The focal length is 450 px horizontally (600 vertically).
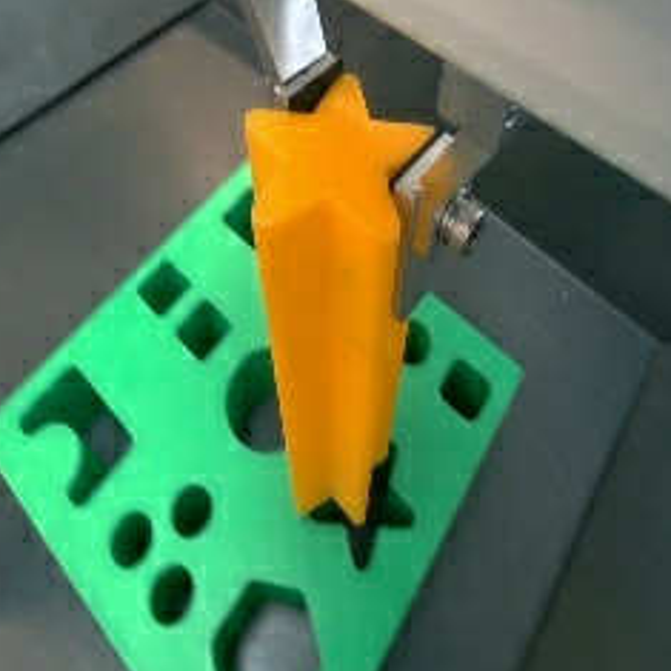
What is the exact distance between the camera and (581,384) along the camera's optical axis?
32.4 cm

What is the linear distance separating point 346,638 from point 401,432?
8.5cm

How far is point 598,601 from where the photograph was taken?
243 millimetres

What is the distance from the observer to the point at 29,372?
1.030 ft

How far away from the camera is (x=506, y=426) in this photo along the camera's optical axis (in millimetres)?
309

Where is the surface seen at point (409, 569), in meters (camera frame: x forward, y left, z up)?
(0.222, -0.037, -0.088)

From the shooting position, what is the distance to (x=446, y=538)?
0.909 feet

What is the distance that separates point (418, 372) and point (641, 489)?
14.7 centimetres

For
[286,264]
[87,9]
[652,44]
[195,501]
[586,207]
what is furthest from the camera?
[87,9]

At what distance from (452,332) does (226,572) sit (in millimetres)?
167

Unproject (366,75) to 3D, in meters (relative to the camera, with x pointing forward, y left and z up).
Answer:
(0.415, -0.029, 0.182)

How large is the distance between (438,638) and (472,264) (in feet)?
0.702

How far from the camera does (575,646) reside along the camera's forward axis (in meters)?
0.236

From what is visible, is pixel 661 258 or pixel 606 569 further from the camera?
pixel 661 258

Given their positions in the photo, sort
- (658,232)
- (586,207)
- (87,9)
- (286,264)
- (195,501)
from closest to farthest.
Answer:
(286,264)
(195,501)
(658,232)
(586,207)
(87,9)

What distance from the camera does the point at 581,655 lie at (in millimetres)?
232

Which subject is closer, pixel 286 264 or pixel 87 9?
pixel 286 264

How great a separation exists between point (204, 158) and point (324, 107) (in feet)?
1.018

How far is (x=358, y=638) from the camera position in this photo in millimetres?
209

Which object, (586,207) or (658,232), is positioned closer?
(658,232)

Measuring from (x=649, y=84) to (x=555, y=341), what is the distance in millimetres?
305

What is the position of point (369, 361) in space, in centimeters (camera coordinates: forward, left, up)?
(13.6, -1.0, -0.6)

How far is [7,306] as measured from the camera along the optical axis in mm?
336
